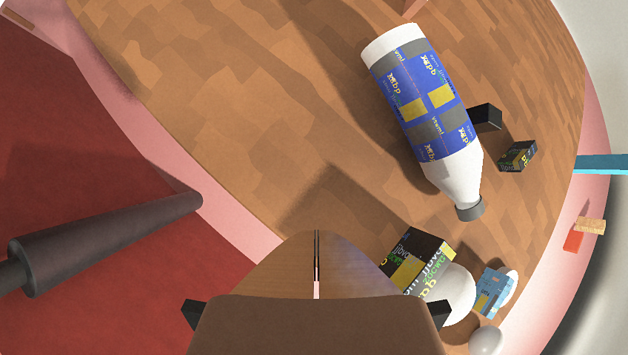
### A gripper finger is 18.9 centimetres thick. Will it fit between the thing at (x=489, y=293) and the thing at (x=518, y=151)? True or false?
False

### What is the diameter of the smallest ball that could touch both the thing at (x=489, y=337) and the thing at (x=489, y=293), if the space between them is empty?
Approximately 4.2 centimetres

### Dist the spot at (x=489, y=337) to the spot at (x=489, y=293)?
Approximately 7.6 centimetres

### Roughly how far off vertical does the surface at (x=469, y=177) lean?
Approximately 57°

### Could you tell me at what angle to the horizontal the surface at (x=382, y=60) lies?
Approximately 66°

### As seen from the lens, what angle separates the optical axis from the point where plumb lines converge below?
Approximately 9°

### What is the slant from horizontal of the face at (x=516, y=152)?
Approximately 90°

